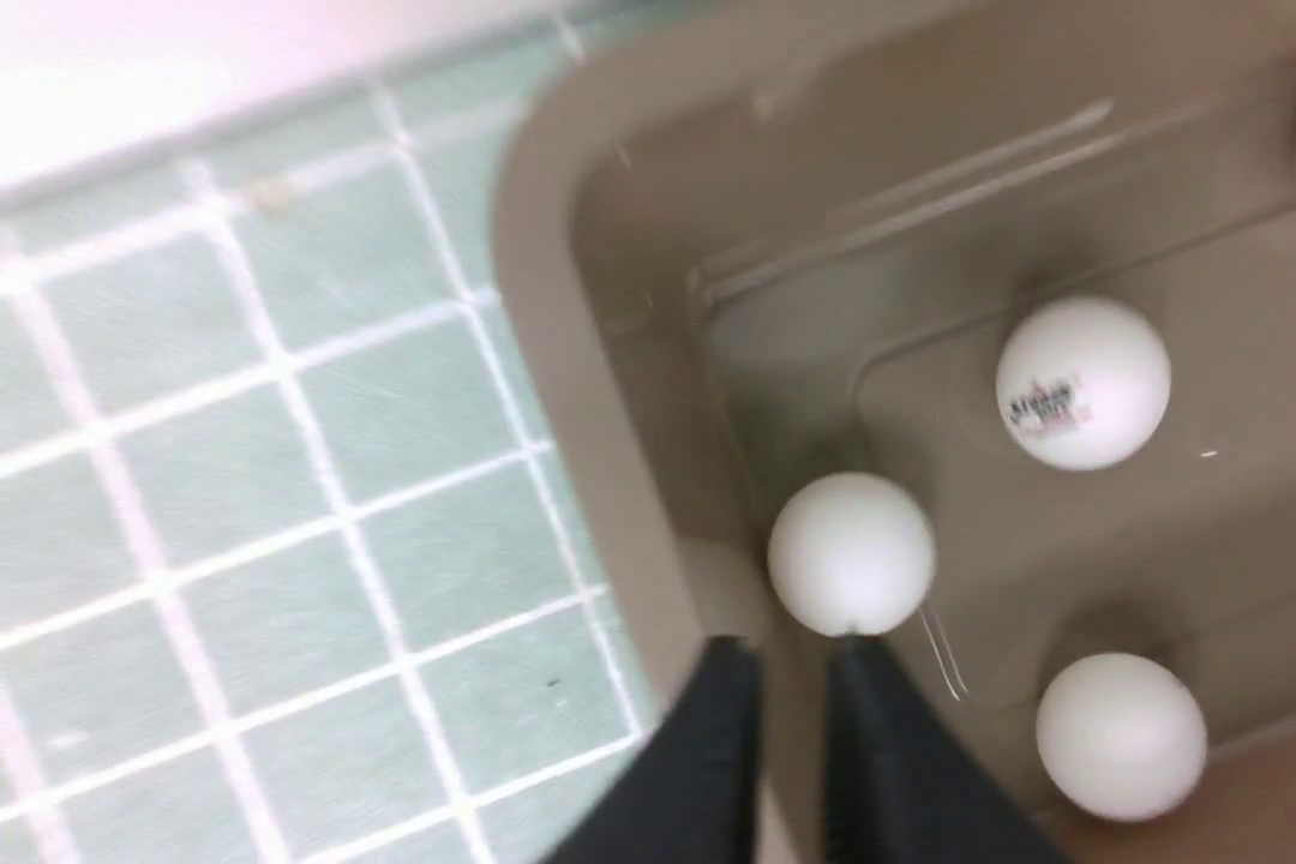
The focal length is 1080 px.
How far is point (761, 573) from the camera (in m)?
0.281
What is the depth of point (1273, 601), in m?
0.299
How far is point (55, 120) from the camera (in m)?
0.242
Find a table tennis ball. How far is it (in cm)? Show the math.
Position in the image: (1117, 724)
Edge pixels: (1065, 793), (1177, 680)
Size in the image = sqrt((1177 - 1065)^2 + (793 - 680)^2) = 159 px
True size: about 3.9 cm
Distance = focal length * true size / size in the image = 1080 * 3.9 / 159 = 26.5 cm
